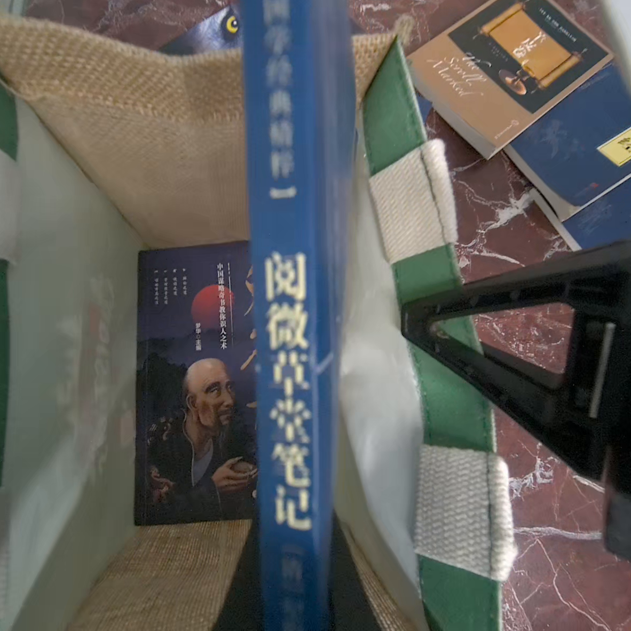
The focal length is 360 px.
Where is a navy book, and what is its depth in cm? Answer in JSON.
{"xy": [596, 140], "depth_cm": 40.5}
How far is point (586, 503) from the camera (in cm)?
35.3
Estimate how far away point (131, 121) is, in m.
0.16
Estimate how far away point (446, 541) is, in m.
0.14
